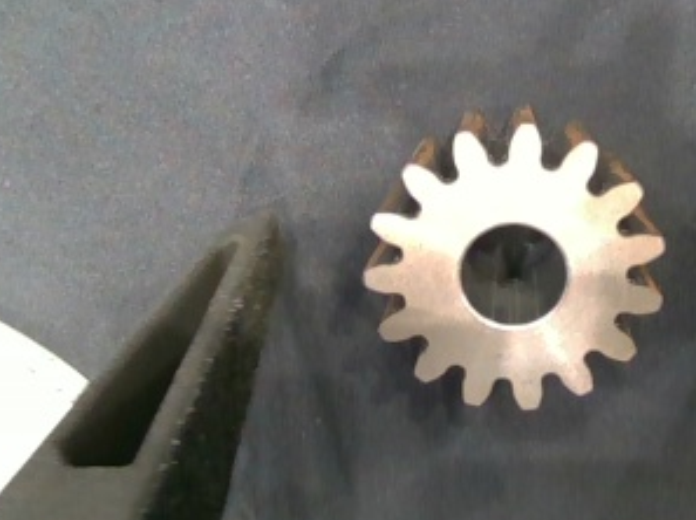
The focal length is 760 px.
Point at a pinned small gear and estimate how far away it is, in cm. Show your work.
Location: (537, 312)
Edges: (395, 187), (627, 333)
Size in the image = √((627 − 395)² + (333 − 187)²) = 274 px
Actual size ≈ 4.3 cm
Distance = focal length × actual size ÷ size in the image = 760 × 4.3 ÷ 274 = 11.9 cm
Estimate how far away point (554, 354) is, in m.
0.116
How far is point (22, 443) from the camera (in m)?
0.140
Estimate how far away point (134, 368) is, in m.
0.089
